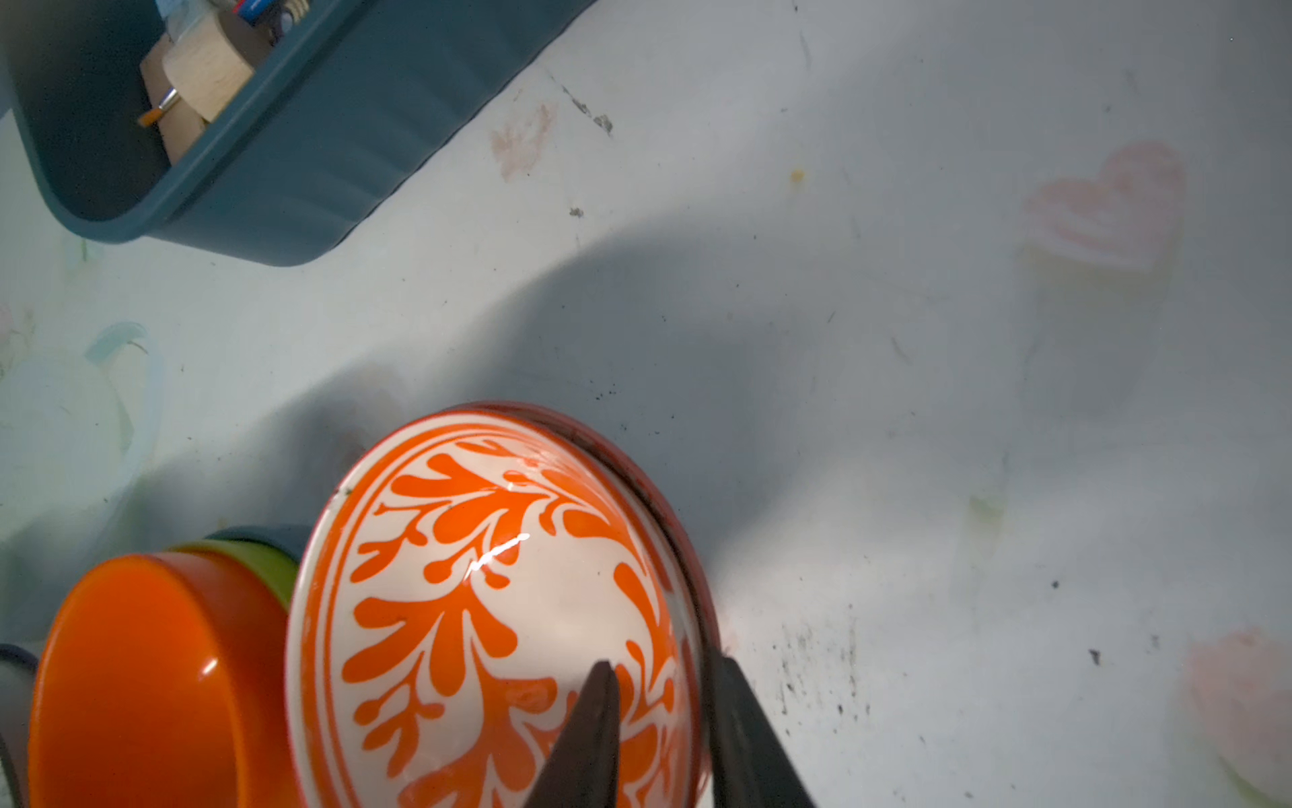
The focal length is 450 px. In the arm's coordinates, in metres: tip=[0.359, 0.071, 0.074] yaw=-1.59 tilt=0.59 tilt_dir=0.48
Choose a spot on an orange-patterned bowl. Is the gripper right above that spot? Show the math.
Orange-patterned bowl: at (476, 600)
Going straight down, the gripper lands at: (707, 582)
Gap right in the picture: about -0.062 m
Gap up in the picture: about 0.001 m
Picture right, in the arm's axes = (cos(yaw), sin(yaw)) = (cos(-1.59), sin(-1.59)) = (-0.019, -1.000)
Picture up, in the arm's axes = (-sin(yaw), cos(yaw)) = (1.000, -0.019)
Move = gap right * picture right + gap up * picture up = -0.062 * (-0.019, -1.000) + 0.001 * (1.000, -0.019) = (0.002, 0.062) m
Goal = tip + move = (0.359, 0.071) + (0.002, 0.062) = (0.361, 0.133) m
Length of the move = sqrt(0.002^2 + 0.062^2) = 0.062 m
Lined up (within 0.02 m)? 0.062 >= 0.02, so no
